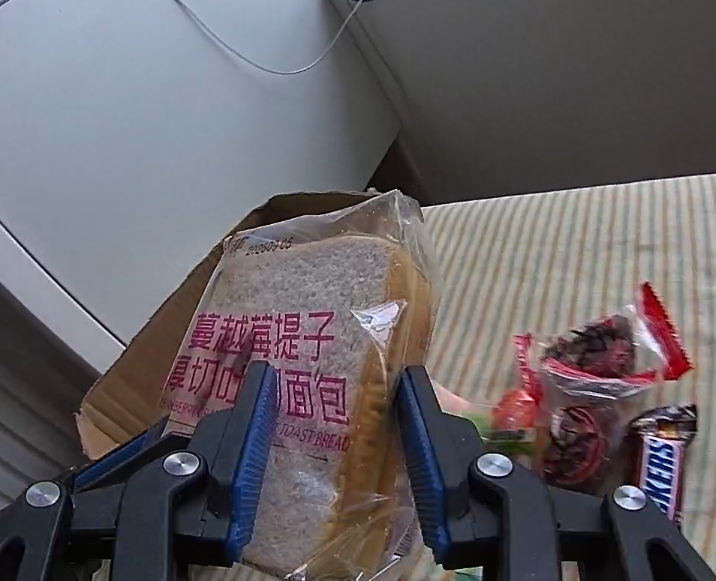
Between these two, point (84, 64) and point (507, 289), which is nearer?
point (507, 289)

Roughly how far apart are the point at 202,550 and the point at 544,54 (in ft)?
2.426

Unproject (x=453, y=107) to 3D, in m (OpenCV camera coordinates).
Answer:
(0.172, -0.319, 0.758)

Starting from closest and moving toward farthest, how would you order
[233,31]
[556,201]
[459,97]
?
[556,201] < [233,31] < [459,97]

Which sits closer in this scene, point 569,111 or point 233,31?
point 233,31

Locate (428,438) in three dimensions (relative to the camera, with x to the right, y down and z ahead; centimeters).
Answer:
(1.4, 2.9, 8.6)

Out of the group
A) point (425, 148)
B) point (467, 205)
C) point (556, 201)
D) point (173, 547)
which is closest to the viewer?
point (173, 547)

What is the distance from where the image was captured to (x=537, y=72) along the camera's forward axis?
631 mm

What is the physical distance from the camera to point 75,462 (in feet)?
1.611

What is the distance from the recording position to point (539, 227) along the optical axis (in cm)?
30.5

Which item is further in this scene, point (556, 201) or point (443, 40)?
point (443, 40)

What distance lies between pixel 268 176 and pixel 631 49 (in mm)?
565

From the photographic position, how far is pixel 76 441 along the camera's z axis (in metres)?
0.496

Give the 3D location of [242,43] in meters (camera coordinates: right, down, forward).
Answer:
(-0.152, -0.330, 0.540)

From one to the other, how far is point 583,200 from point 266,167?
16.28 inches

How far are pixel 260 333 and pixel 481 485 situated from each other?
78 millimetres

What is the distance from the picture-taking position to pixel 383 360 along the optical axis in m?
0.111

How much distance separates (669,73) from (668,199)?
44.8 cm

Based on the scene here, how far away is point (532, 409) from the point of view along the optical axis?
0.202 meters

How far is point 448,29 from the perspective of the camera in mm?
643

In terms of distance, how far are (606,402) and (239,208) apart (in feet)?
1.576

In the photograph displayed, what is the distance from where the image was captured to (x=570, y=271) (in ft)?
0.881

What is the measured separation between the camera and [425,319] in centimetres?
12.4
